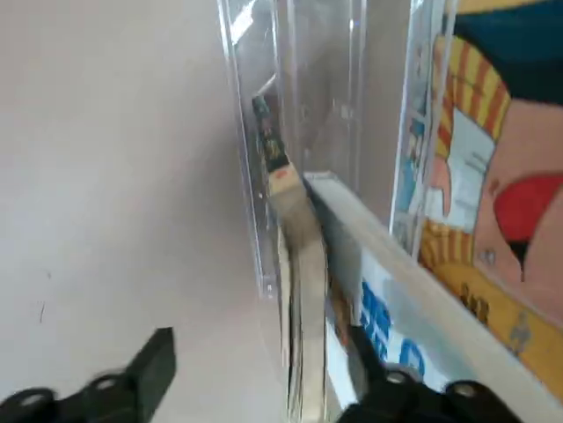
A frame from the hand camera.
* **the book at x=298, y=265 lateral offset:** right: 1.6 cm
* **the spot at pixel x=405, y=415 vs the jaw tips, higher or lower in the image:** lower
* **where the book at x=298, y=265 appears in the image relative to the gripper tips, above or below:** above
